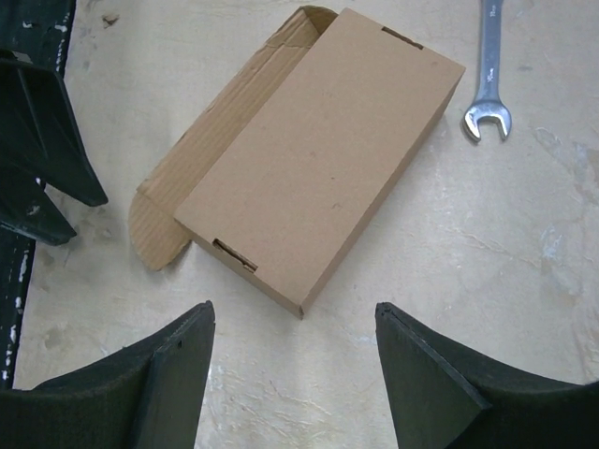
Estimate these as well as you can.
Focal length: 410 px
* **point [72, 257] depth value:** 285 millimeters.
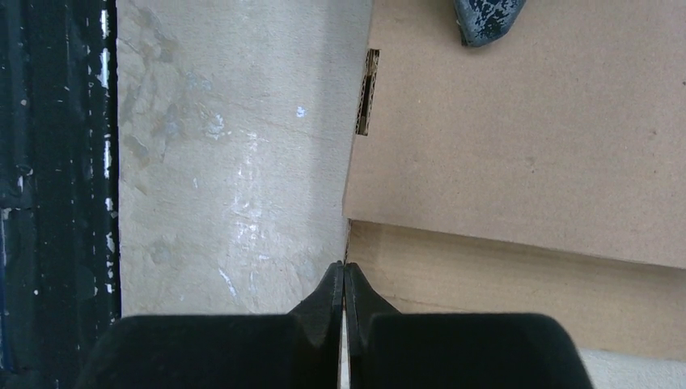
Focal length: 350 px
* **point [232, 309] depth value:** 192 millimeters.
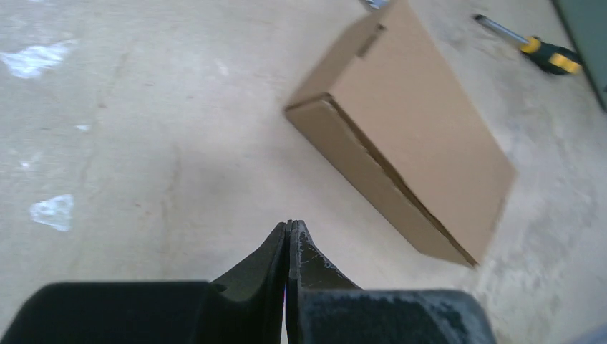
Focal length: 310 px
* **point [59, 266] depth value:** 144 millimeters.
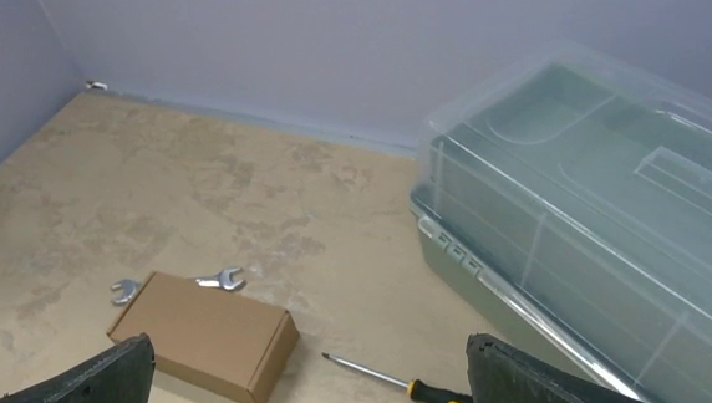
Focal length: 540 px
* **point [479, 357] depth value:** 137 millimeters.
